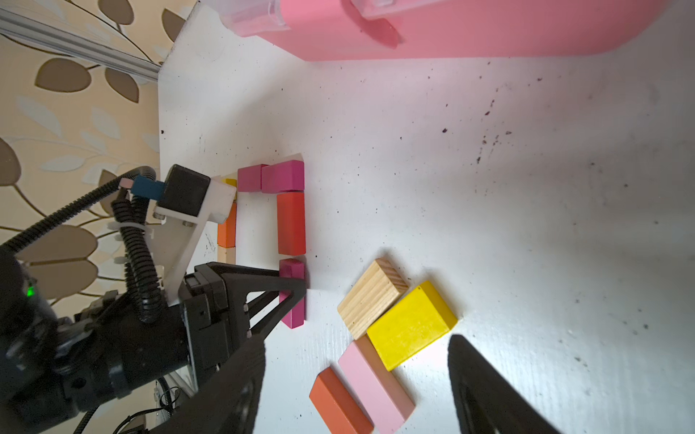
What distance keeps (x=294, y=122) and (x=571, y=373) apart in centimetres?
27.5

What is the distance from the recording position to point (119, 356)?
6.51 inches

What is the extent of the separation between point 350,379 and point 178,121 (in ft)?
1.960

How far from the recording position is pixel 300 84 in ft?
0.826

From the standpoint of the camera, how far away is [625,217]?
0.359 feet

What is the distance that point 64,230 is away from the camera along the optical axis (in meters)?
0.572

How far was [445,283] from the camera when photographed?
0.522ft

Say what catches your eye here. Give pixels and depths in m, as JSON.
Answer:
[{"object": "magenta block", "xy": [291, 267], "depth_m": 0.242}]

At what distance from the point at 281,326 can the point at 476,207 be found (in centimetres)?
23.3

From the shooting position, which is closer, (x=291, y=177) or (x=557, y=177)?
(x=557, y=177)

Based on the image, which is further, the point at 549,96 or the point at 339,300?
the point at 339,300

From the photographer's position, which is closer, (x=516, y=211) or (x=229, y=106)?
(x=516, y=211)

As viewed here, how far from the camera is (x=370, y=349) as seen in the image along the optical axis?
0.192 meters

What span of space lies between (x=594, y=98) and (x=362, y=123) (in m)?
0.138

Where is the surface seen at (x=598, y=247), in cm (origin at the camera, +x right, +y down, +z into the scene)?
(11.7, 1.5, 11.5)

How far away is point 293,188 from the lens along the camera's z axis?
23.9 cm

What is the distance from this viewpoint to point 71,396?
15.2 cm

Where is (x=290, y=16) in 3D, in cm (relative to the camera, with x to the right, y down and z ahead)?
(-3.2, -9.8, 13.0)
